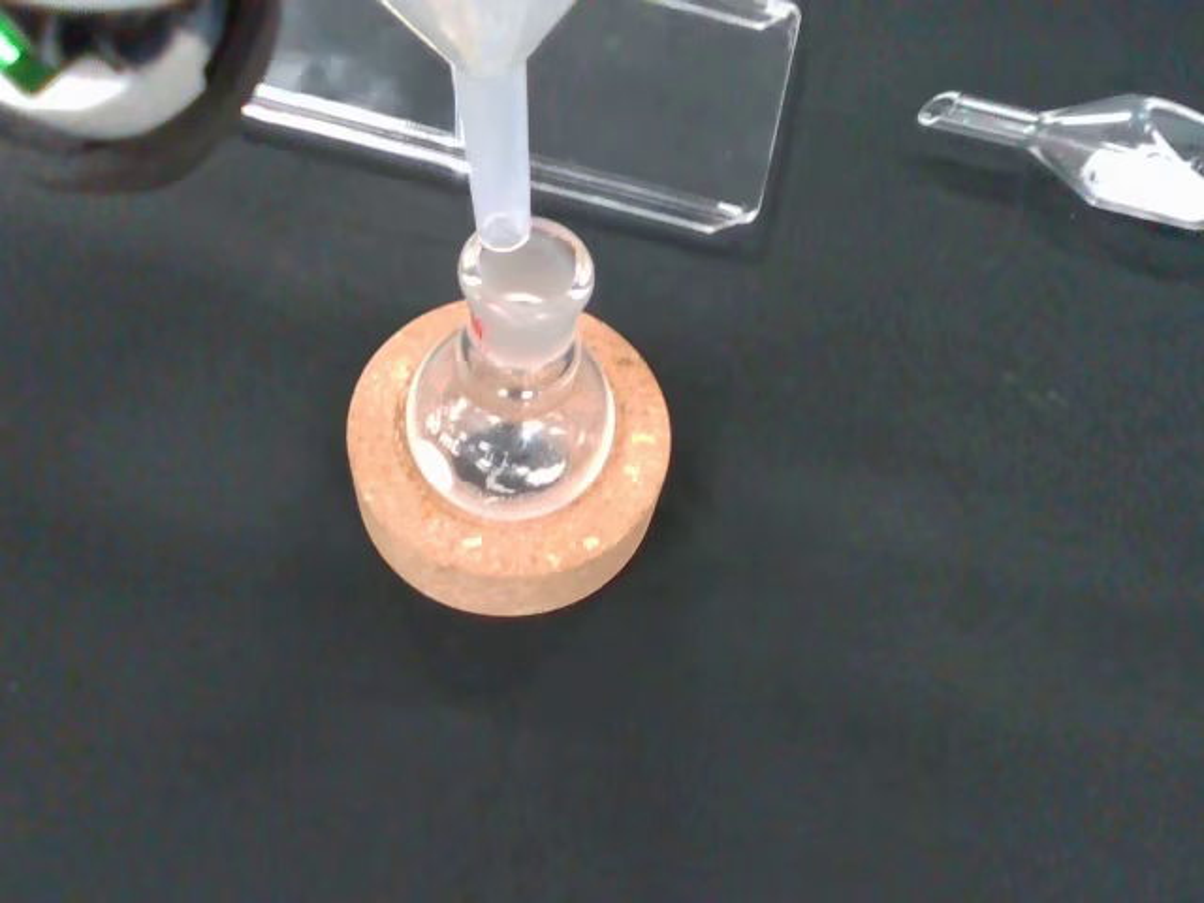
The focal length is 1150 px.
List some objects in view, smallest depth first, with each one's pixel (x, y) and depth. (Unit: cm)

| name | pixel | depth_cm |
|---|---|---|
| round-bottom glass flask | [510, 416] | 25.3 |
| glass weighing funnel | [1133, 155] | 36.6 |
| clear plastic tray | [666, 111] | 36.8 |

